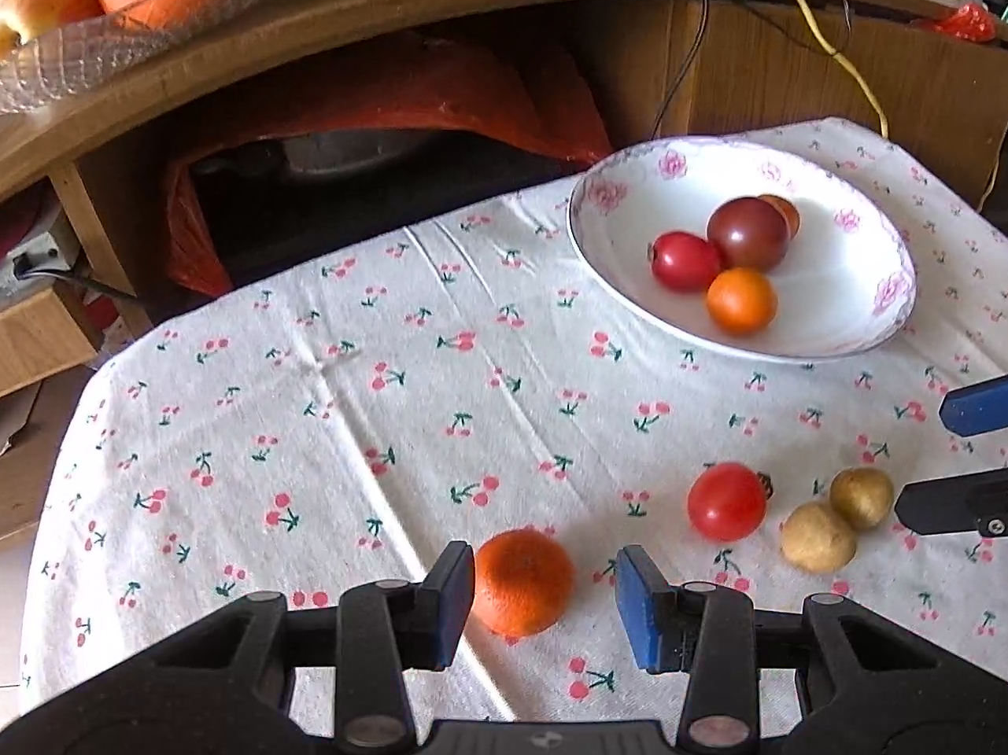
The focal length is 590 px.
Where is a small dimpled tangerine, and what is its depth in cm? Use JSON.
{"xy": [524, 583], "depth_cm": 17.3}
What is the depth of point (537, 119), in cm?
43.2
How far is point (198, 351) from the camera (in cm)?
26.4
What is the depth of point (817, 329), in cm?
26.3
